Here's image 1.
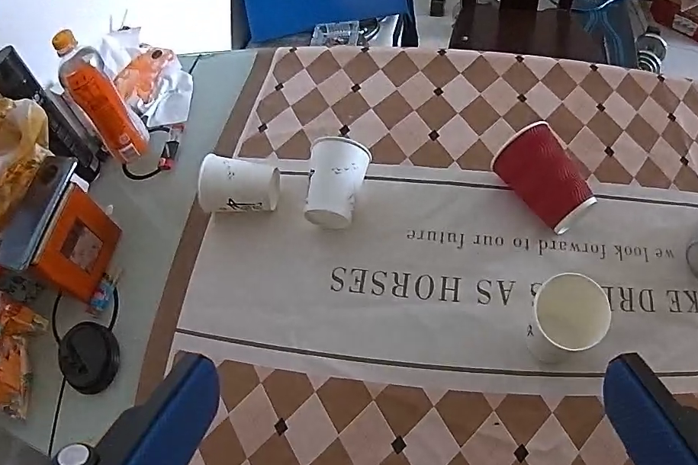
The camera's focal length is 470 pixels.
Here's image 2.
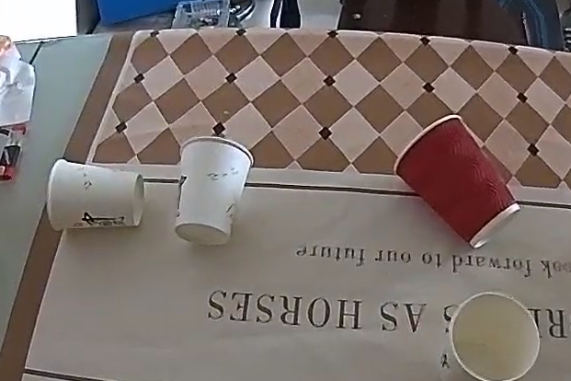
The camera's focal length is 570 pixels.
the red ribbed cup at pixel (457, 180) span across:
3.1in
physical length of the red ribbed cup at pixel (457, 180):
4.6in
